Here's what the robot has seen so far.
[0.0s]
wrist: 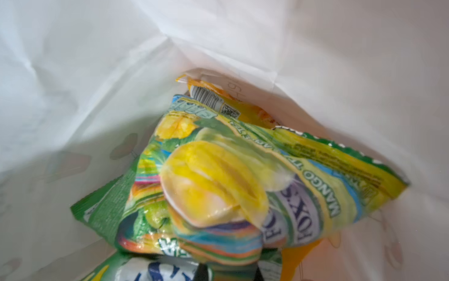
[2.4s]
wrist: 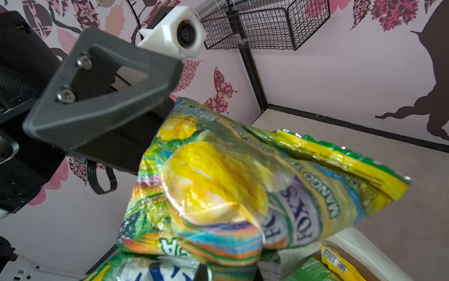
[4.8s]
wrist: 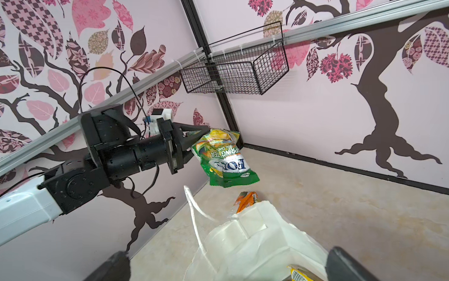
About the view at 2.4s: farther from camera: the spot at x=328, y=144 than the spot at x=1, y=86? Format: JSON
{"value": false}

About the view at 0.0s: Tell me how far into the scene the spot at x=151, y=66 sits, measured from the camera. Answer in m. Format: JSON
{"value_m": 0.140}

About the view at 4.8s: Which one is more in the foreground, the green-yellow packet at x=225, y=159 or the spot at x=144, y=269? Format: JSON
{"value": "green-yellow packet at x=225, y=159"}

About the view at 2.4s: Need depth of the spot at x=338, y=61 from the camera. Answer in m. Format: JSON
{"value_m": 0.600}

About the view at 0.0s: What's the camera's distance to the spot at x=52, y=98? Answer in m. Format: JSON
{"value_m": 0.111}

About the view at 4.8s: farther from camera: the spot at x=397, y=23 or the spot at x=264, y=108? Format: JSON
{"value": "spot at x=264, y=108"}

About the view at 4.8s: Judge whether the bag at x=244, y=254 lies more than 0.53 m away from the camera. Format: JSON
{"value": false}

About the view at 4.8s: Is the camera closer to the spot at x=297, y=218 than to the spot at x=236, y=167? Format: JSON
{"value": false}

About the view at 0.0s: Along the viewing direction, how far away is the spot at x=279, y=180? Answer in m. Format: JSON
{"value_m": 0.081}

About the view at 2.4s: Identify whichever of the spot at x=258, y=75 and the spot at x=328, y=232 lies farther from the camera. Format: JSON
{"value": "spot at x=258, y=75"}

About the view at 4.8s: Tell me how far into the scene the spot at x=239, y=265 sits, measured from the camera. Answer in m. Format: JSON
{"value_m": 0.367}

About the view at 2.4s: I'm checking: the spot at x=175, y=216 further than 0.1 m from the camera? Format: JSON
{"value": false}

